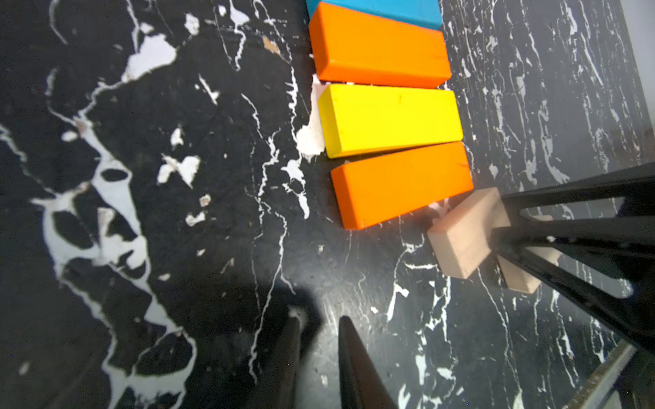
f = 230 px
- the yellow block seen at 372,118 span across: 3.0 cm.
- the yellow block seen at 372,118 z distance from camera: 10.9 cm.
